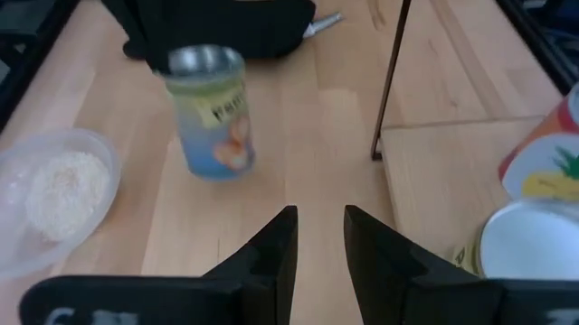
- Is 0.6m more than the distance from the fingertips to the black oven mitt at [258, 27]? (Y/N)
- Y
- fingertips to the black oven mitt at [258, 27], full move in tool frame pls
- It's 0.06m left, 0.10m up and 0.36m forward.
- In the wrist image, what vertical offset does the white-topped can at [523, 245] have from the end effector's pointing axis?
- It's 0.02m down.
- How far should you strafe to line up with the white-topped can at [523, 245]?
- Something like 0.09m right.
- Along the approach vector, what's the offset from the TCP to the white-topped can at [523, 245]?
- Estimated 0.01m.
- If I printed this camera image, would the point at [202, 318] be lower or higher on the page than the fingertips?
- The point at [202, 318] is lower in the camera image.
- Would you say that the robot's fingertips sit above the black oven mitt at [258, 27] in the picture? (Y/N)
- N.
